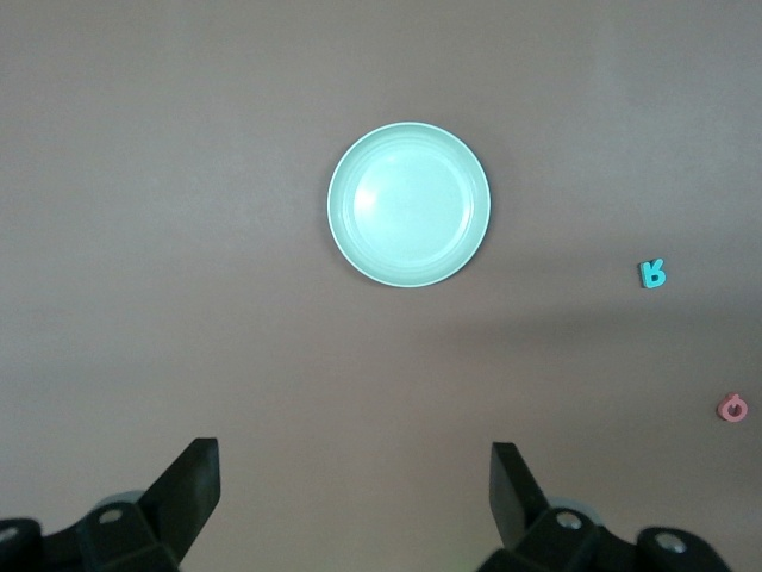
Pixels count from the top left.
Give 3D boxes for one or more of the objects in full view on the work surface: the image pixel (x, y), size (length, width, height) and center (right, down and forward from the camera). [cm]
mint green plate: [408, 203], [19.5, 19.4, 2.1], [3.4, -10.0, 58.0] cm

